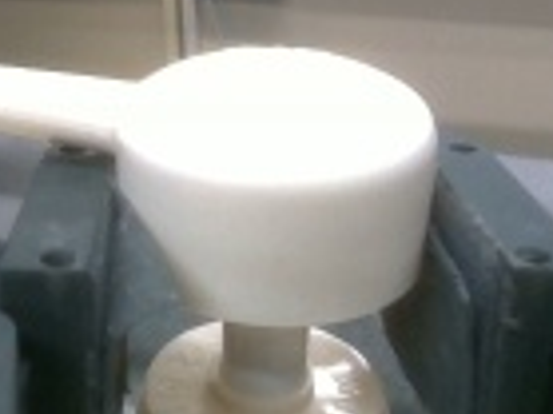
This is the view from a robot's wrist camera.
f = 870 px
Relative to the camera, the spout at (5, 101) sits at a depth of 100 millimeters.
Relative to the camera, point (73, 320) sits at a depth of 75 millimeters.
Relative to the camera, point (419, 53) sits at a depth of 1487 millimeters.
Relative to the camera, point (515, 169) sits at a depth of 2248 millimeters.
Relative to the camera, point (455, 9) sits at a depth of 1429 millimeters.
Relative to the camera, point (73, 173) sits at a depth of 93 millimeters.
